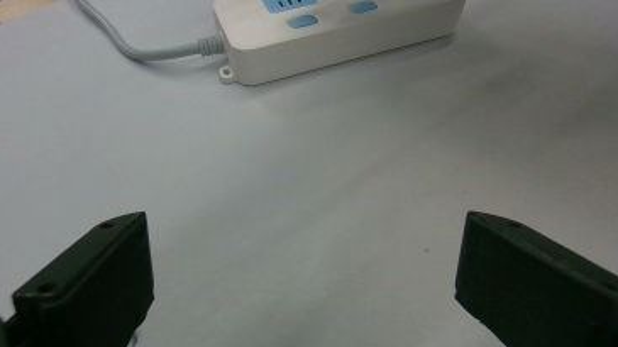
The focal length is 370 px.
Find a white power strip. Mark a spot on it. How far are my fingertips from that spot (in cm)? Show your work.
Where the fingertips would meet: at (307, 227), depth: about 11.4 cm
White power strip: at (290, 38), depth: about 22.6 cm
Forward = object depth - fingertip depth = 22.6 - 11.4 = 11.2 cm
Right of the fingertips: about -0.1 cm
Down from the fingertips: about -11.0 cm
Straight-line distance = sqrt(forward^2 + right^2 + down^2) = sqrt(11.2^2 + (-0.1)^2 + (-11.0)^2) = 15.7 cm
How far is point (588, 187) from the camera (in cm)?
18.8
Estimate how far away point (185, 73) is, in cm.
26.0
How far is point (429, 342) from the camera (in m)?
0.149
